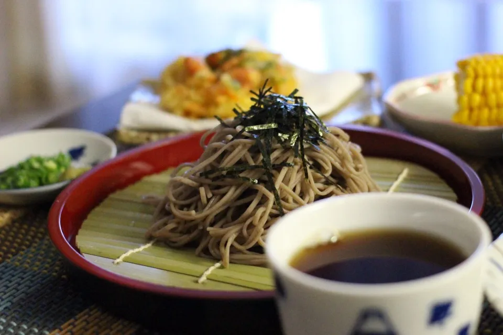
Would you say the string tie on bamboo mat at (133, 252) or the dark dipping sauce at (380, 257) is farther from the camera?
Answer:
Ranking the string tie on bamboo mat at (133, 252) and the dark dipping sauce at (380, 257) by depth, the farther comes out as the string tie on bamboo mat.
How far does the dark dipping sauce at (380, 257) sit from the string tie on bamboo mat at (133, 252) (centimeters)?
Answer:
The actual distance between the string tie on bamboo mat at (133, 252) and the dark dipping sauce at (380, 257) is close to 13.8 centimeters.
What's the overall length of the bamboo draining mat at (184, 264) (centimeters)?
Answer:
Tip to tip, the bamboo draining mat at (184, 264) measures about 18.7 centimeters.
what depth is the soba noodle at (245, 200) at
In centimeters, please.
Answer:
Looking through the camera, the soba noodle at (245, 200) is about 40.9 centimeters away.
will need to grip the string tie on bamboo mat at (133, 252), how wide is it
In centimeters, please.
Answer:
The width across the string tie on bamboo mat at (133, 252) works out to 0.2 centimeters.
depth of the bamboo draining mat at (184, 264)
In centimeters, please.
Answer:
The distance from the camera to the bamboo draining mat at (184, 264) is 39.5 centimeters.
